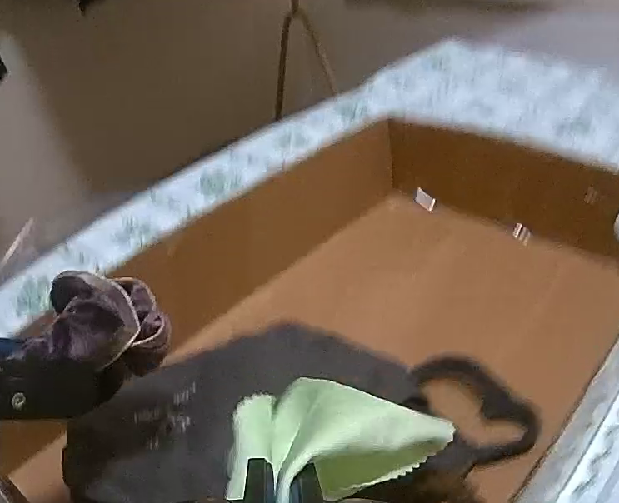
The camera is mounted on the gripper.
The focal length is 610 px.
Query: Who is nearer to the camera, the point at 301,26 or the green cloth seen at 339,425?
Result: The green cloth seen at 339,425.
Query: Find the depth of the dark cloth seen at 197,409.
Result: 24.3 cm.
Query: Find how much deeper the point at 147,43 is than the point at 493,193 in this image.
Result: 102.9 cm.
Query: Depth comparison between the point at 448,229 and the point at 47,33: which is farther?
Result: The point at 47,33.
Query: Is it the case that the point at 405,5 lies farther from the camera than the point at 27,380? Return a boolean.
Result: True
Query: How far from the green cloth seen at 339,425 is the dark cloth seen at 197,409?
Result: 10.4 cm.
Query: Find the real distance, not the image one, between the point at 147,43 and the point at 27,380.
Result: 140.3 cm.
